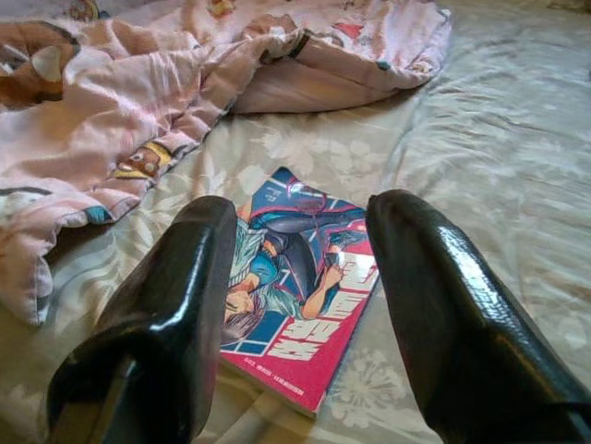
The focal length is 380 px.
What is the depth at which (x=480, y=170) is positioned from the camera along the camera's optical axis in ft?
1.58

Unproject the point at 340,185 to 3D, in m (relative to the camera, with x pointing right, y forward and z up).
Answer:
(0.053, 0.437, 0.040)

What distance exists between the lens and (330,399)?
0.867 ft

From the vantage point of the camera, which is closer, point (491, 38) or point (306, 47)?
point (306, 47)

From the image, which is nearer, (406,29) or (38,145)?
(38,145)

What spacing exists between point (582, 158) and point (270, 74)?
0.46 m

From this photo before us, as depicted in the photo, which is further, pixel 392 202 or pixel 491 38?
pixel 491 38

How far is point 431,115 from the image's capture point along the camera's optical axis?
57.5cm

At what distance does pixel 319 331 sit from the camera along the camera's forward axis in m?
0.29

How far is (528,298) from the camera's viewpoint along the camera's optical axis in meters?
0.34

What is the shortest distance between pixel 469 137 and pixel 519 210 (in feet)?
0.50

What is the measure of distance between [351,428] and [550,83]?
0.75m

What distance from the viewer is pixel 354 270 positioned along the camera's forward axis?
0.34 meters

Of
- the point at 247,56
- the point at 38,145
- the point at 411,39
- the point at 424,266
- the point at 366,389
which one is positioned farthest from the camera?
the point at 411,39

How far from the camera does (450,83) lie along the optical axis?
66.4 cm

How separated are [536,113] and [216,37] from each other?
1.811ft

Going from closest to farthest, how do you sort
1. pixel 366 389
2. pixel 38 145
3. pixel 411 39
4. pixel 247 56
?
1. pixel 366 389
2. pixel 38 145
3. pixel 247 56
4. pixel 411 39

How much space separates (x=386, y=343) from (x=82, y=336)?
0.24m

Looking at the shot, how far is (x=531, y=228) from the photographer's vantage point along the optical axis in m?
0.41

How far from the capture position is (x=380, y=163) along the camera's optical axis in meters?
0.47

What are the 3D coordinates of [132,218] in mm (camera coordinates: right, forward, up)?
(-160, 366, 1)

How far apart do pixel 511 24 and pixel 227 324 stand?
3.482 feet

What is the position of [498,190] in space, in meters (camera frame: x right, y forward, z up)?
(0.251, 0.456, 0.036)
